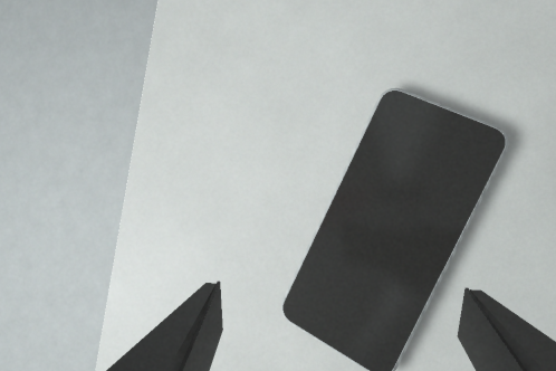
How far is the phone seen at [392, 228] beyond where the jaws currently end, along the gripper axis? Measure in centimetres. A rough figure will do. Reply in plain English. Something like 11 cm.
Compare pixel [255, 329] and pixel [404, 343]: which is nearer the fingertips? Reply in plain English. Nearer: pixel [404, 343]
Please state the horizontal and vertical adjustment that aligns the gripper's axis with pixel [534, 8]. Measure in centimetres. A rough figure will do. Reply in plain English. Shift 12 cm to the right and 10 cm up.
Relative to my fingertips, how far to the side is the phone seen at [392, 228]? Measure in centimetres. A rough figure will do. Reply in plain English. Maybe 4 cm to the right.
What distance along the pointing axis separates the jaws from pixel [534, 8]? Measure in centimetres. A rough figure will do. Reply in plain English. Pixel [534, 8] is 14 cm ahead.
